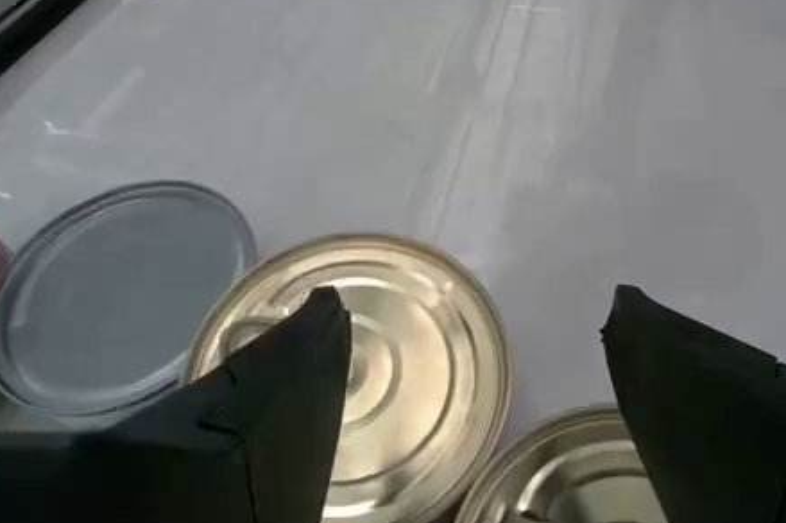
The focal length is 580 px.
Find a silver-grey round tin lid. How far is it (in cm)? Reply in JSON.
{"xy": [117, 278], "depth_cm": 18.8}
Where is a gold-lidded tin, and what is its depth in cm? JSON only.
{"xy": [427, 389], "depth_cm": 14.8}
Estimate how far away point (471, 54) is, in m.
0.301
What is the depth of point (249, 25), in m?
0.330
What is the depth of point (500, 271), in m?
0.218
